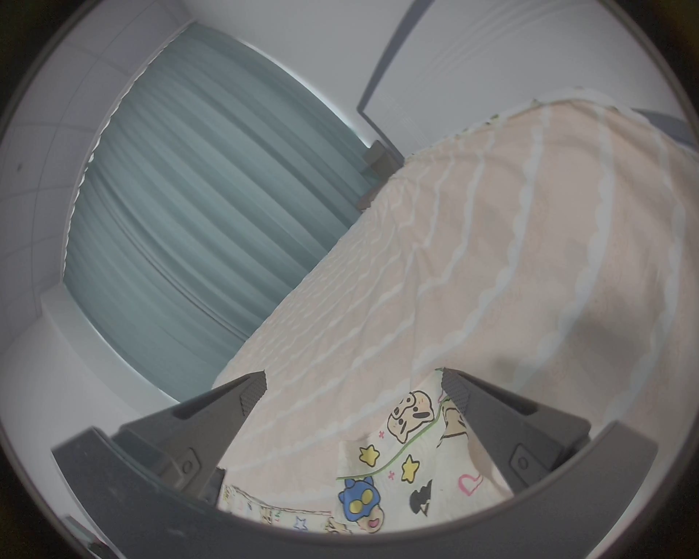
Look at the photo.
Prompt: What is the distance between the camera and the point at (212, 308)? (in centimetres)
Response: It's roughly 131.8 cm from the lens.

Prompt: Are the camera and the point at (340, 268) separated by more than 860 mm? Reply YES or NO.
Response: NO.

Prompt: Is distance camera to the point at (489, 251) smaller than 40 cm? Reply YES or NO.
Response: YES.

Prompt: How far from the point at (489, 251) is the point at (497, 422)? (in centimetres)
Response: My estimate is 19.2 cm.

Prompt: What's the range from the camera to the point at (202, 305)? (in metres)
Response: It's 1.283 m away.

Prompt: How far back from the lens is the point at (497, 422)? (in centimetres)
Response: Depth: 4.7 cm.

